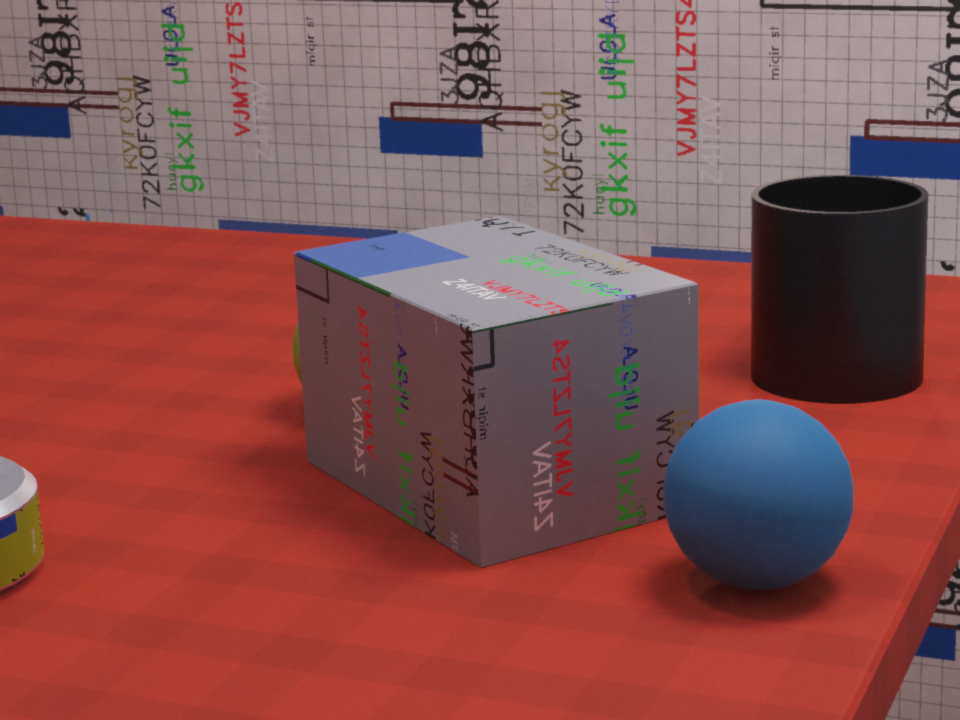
farther of the mug at 838,288 and the box at 496,382 = the mug
the ball at 758,494 z distance from camera = 70 cm
distance camera to the spot at 317,610 = 73 cm
